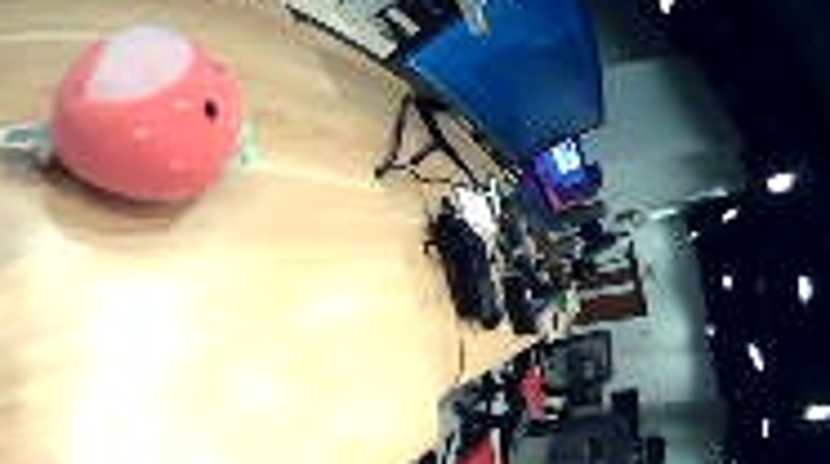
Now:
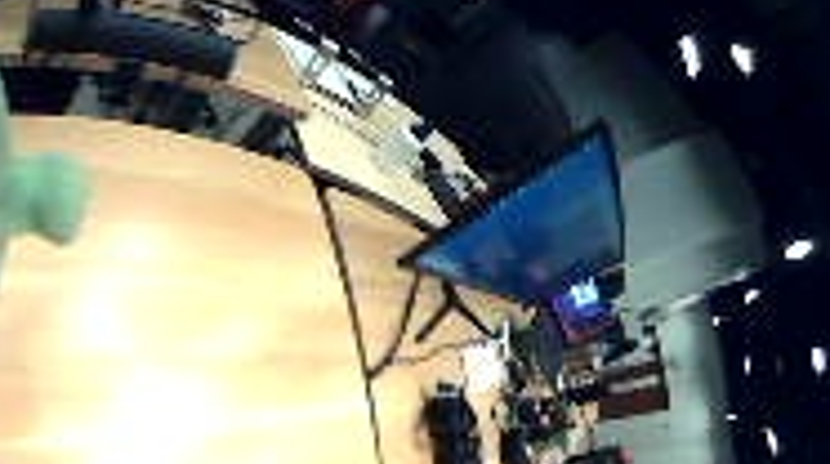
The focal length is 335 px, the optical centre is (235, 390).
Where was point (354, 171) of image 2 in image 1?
[322, 17]
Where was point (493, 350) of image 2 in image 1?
[483, 199]
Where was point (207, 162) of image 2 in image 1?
out of view
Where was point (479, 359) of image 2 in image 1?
[472, 202]
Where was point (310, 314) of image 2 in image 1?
[302, 91]
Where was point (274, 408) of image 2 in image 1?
[280, 159]
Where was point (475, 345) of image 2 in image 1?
[466, 189]
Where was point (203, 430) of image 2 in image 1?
hidden
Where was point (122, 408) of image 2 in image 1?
hidden
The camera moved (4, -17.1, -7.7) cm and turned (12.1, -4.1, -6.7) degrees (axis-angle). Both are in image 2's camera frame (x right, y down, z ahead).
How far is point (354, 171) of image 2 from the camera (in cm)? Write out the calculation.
Same point in image 1: (322, 17)
Lens distortion: too large to triangulate
Depth ≈ 68.2 cm
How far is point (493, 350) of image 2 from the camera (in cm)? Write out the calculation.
Same point in image 1: (483, 199)
Lens distortion: too large to triangulate
Depth ≈ 82.4 cm
